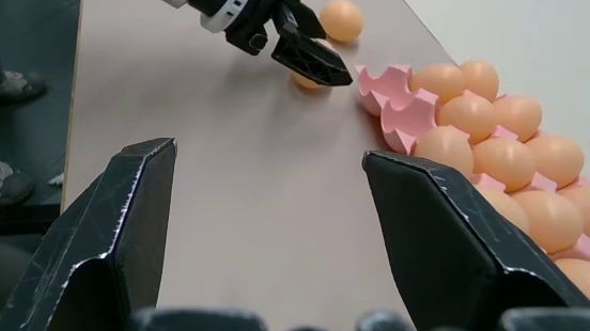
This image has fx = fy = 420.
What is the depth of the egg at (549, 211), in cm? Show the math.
Actual size ≈ 3.6 cm
Edge pixels: (540, 191), (565, 248)
Size in the image = √((565 - 540)² + (248 - 191)²) = 62 px
Distance from the camera = focal length × actual size / size in the image = 420 × 3.6 / 62 = 24.4 cm
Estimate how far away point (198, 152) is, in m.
0.303
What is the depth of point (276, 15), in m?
0.318
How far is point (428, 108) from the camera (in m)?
0.335
